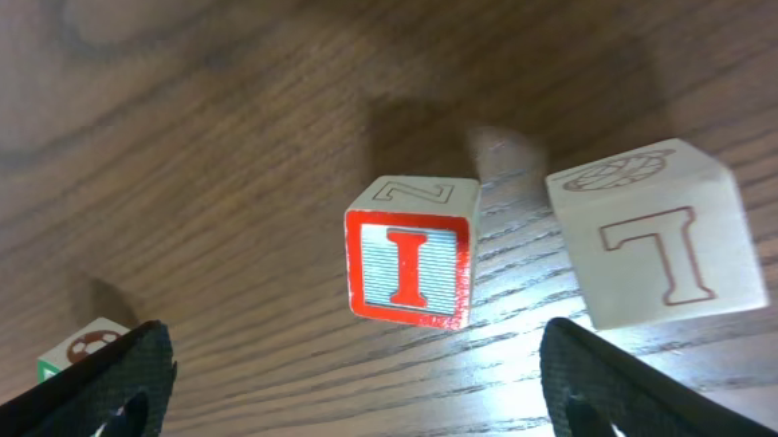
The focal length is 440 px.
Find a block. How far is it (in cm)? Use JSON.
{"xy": [647, 203], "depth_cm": 8.3}
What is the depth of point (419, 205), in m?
0.102
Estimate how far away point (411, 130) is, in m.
0.125
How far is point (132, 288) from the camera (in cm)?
18.6
